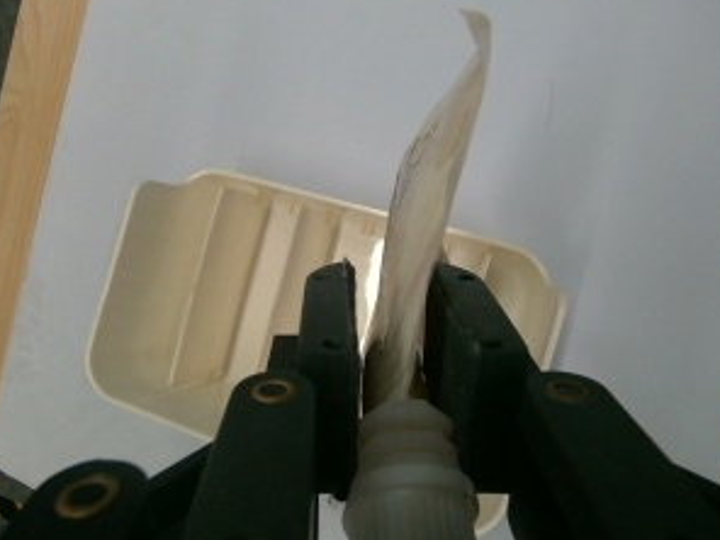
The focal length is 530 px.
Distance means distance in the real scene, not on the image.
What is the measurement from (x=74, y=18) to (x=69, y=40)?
0.02 metres

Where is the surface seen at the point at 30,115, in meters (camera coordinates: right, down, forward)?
(-0.279, -0.131, 0.433)

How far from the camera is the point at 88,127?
399 mm

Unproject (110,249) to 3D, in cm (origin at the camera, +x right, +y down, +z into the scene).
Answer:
(-19.0, -1.6, 39.3)

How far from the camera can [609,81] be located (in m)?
0.32

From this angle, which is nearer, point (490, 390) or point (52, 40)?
point (490, 390)

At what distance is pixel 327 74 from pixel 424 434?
32.2cm

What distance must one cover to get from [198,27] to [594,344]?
34.5cm

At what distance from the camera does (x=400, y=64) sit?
13.78 inches

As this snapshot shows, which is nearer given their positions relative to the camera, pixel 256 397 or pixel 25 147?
pixel 256 397

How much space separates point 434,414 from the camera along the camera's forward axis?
3.36 inches

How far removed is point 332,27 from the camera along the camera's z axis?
1.181 ft

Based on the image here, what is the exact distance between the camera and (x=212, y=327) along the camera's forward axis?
0.34 meters

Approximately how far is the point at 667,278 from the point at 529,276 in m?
0.09

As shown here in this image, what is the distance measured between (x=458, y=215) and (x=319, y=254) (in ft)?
0.30

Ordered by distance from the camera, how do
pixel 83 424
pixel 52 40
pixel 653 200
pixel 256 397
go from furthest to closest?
pixel 52 40 → pixel 83 424 → pixel 653 200 → pixel 256 397

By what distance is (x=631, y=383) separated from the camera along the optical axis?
1.036 ft

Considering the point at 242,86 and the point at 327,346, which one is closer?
the point at 327,346

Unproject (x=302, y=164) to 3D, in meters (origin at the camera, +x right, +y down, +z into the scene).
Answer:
(-0.040, -0.072, 0.362)

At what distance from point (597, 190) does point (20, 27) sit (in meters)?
0.47

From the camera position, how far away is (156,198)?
30.1 cm

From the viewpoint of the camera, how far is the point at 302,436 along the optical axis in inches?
2.52

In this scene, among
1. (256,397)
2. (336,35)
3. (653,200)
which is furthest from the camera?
(336,35)
